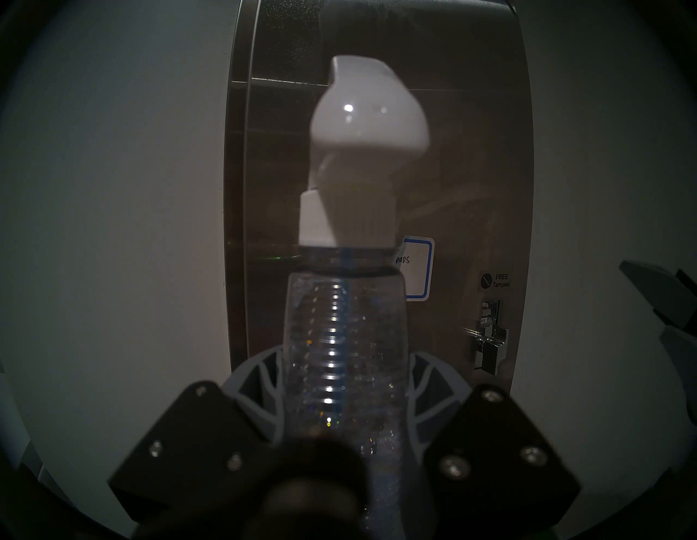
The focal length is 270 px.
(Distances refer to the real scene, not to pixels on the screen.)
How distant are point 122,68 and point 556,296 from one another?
2.062 ft

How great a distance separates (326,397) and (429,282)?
0.599ft

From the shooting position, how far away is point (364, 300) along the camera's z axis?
0.292ft

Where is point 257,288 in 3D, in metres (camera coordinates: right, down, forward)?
(-0.067, 0.013, 0.195)

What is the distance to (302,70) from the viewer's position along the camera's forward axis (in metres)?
0.183

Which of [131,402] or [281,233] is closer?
[281,233]

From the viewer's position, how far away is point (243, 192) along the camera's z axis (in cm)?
18.4

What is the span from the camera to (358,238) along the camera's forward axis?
0.295 ft

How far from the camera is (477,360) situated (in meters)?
0.281

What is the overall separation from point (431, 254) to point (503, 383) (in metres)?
0.200

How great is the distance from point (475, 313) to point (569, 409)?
0.418 m

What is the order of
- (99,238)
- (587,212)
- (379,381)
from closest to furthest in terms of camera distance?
(379,381)
(99,238)
(587,212)

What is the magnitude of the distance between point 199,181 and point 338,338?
0.674 ft

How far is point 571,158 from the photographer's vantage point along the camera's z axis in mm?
383

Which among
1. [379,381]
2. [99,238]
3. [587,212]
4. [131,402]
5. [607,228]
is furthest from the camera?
[607,228]

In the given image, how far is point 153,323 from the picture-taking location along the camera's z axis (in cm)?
21.7

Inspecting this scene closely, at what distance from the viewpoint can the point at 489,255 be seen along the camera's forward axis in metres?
0.267

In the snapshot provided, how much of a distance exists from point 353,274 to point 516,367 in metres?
0.405

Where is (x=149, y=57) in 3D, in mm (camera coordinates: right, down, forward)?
(-178, -192, 183)

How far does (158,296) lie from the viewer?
0.708 ft

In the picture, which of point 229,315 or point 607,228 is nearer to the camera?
point 229,315

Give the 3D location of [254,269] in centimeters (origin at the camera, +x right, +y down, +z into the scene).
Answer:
(-6.8, -0.1, 19.3)
